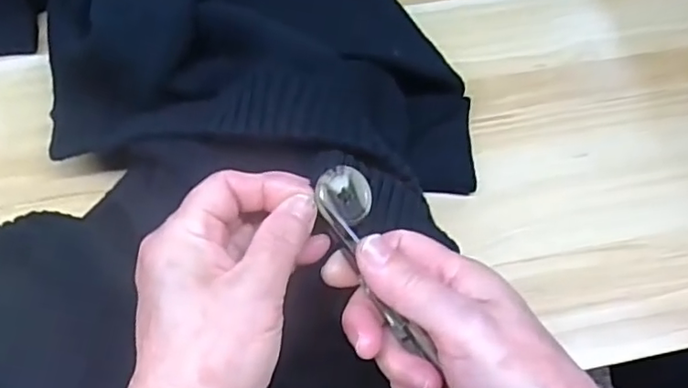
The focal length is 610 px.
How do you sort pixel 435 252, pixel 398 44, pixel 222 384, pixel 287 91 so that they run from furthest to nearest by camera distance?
pixel 398 44 → pixel 287 91 → pixel 435 252 → pixel 222 384

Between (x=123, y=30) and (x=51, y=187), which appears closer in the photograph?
(x=123, y=30)

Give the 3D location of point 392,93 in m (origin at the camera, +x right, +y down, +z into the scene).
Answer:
(0.032, -0.066, 0.403)

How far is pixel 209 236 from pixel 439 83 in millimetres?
250

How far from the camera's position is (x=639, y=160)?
1.540 feet

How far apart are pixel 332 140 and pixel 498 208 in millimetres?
171

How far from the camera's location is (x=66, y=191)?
17.01 inches

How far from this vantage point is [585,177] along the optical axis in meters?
0.460

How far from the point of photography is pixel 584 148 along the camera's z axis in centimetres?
47.0

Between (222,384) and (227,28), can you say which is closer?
(222,384)

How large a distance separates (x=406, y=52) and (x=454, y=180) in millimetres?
96

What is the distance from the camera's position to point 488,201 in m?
0.440

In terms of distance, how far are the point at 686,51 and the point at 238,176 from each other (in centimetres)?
44.1

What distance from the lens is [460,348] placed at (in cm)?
21.8

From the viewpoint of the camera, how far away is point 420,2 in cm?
51.5

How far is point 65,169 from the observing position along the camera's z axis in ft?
1.432

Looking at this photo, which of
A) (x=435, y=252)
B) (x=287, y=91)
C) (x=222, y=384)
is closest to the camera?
(x=222, y=384)

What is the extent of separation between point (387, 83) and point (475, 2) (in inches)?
6.80

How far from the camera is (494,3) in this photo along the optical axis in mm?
517

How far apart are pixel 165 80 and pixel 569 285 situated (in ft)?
0.970

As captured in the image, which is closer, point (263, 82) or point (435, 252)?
point (435, 252)

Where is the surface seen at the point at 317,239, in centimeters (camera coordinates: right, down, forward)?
(-1.2, 2.0, 26.9)

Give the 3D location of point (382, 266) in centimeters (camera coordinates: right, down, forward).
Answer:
(1.5, 2.8, 23.8)
